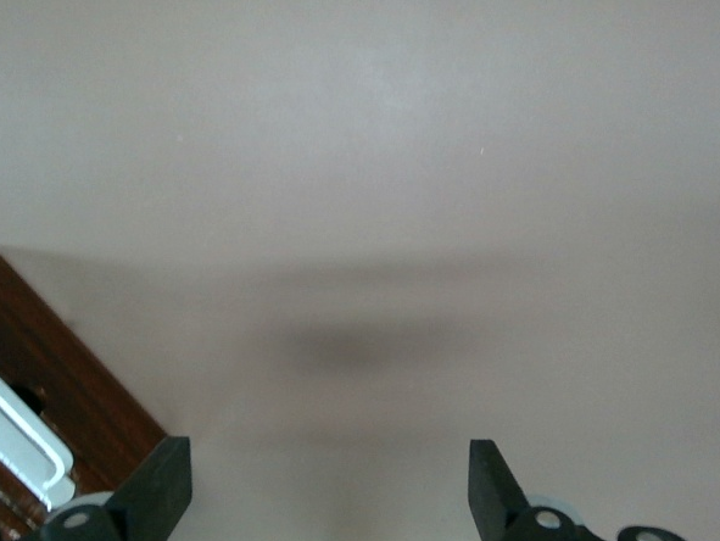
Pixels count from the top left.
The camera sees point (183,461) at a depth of one hundred forty-five millimetres.
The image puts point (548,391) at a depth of five hundred seventy-one millimetres.
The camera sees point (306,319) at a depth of five hundred fifty-eight millimetres.
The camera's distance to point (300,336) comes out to five hundred sixty-four millimetres.
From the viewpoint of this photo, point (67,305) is five hundred sixty-four millimetres away.
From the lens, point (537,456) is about five hundred ninety-six millimetres away.
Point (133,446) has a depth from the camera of five hundred forty-nine millimetres.
